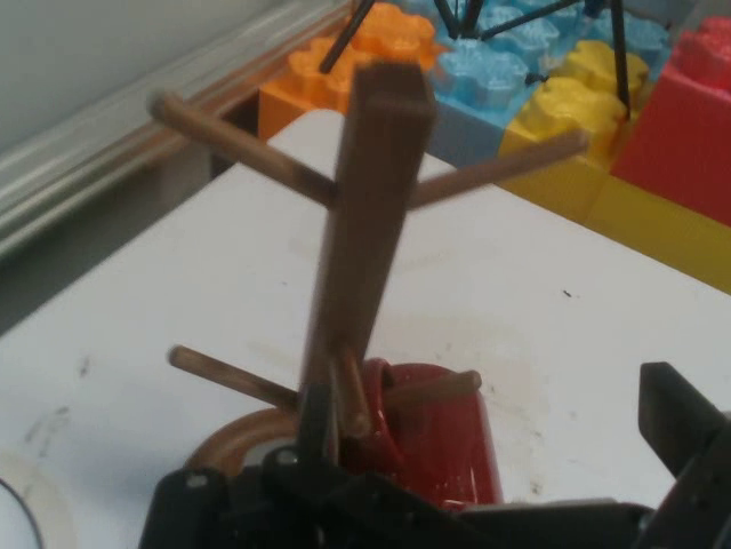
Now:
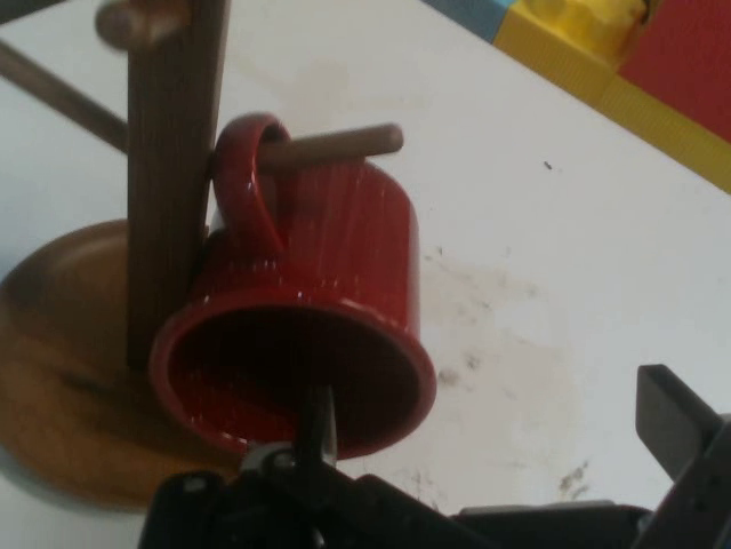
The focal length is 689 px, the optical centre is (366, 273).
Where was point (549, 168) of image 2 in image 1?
[569, 296]
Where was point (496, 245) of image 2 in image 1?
[538, 377]
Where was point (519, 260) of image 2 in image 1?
[559, 387]
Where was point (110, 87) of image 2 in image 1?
[211, 294]
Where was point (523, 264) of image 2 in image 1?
[563, 391]
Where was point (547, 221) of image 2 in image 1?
[576, 346]
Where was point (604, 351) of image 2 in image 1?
[643, 459]
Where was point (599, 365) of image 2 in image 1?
[640, 473]
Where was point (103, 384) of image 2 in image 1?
out of view
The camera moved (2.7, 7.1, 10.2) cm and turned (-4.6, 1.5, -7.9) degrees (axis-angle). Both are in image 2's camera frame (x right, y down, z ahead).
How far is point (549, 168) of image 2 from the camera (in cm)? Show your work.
Same point in image 1: (569, 296)
Lens distortion: small
With the camera's turn undone = (569, 296) rotated by (4.6, -1.5, 7.9) degrees = (548, 267)
Disparity in y = 267 − 168 = 99 px
Pixels from centre = 267 − 273 = -6 px
Depth = (focal length × move down − pixels from centre × move ahead) ÷ disparity = (689 × 7.1 − (-6) × 10.2) ÷ 99 = (4891.9 − (-61.2)) ÷ 99 = 4953.1 ÷ 99 = 50.0 cm
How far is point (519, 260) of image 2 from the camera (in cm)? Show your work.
Same point in image 1: (559, 387)
Lens distortion: small
With the camera's turn undone = (559, 387) rotated by (4.6, -1.5, 7.9) degrees = (524, 354)
Disparity in y = 354 − 260 = 94 px
Pixels from centre = 354 − 273 = 81 px
Depth = (focal length × move down − pixels from centre × move ahead) ÷ disparity = (689 × 7.1 − 81 × 10.2) ÷ 94 = (4891.9 − 826.2) ÷ 94 = 4065.7 ÷ 94 = 43.3 cm
